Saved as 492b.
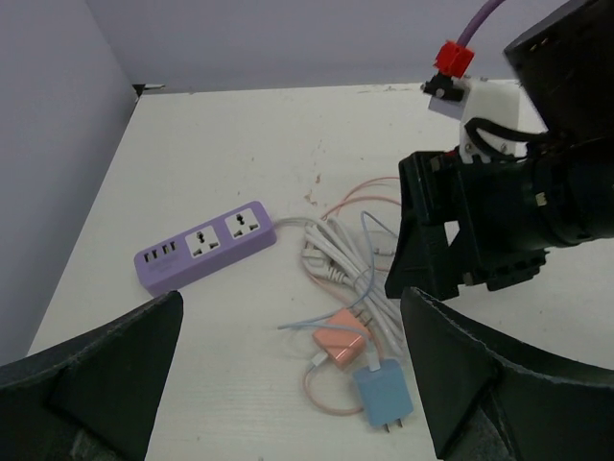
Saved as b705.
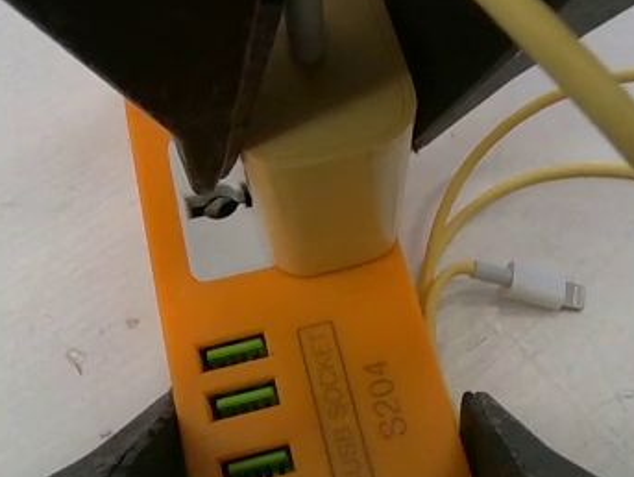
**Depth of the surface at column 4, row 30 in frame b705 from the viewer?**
It's about 22.6cm away.

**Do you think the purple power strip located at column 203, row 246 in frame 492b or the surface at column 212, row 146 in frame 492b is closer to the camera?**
It looks like the purple power strip located at column 203, row 246 in frame 492b is nearer.

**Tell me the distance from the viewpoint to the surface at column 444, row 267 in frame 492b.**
Close to 24.9cm.

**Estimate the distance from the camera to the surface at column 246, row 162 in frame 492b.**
I'd say 52.9cm.

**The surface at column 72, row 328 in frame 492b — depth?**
Somewhere near 41.0cm.

